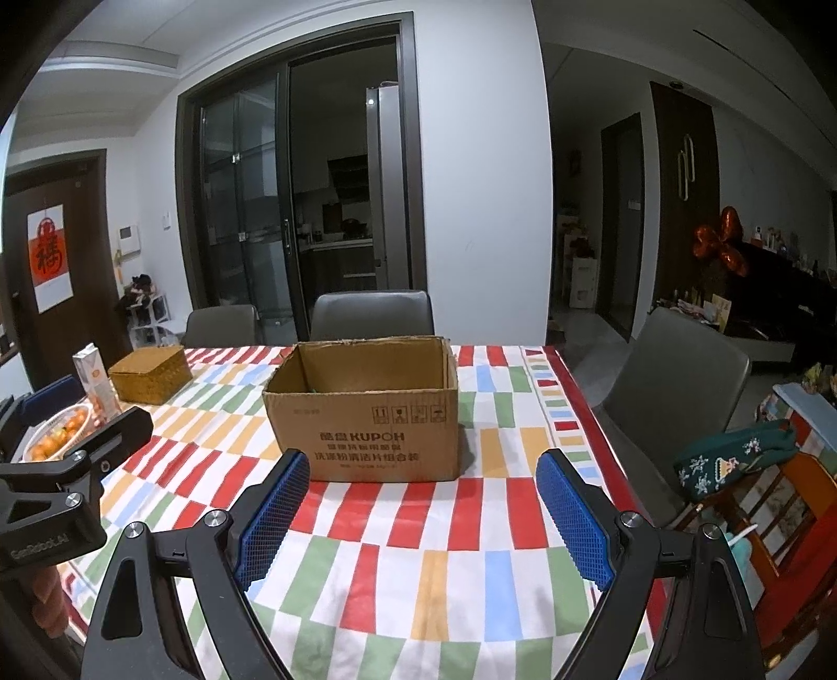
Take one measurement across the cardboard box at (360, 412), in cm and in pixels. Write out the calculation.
Physical size ≈ 20.3 cm
Edges: (358, 340), (363, 481)
Size in the image = √((363 - 358)² + (481 - 340)²) = 141 px
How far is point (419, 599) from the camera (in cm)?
26.1
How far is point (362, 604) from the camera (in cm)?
25.6
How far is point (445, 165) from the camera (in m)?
1.259
